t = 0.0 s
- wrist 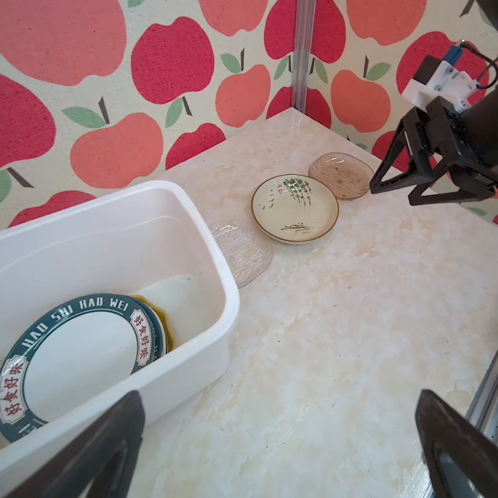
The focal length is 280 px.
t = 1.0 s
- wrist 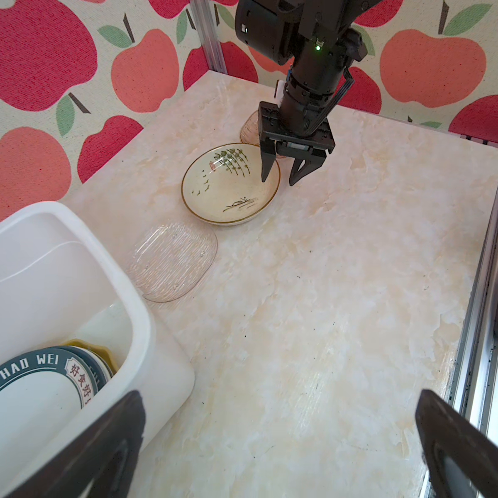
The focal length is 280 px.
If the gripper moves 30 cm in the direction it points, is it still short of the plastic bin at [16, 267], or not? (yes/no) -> No
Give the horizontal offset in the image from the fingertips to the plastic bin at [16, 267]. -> Left 28.5 cm
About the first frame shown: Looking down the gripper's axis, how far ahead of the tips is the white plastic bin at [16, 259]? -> Around 23.1 cm
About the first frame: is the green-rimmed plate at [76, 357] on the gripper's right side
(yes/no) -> No
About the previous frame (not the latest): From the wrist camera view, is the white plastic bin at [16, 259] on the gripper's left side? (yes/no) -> Yes
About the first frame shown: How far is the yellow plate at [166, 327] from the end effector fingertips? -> Around 36.4 cm
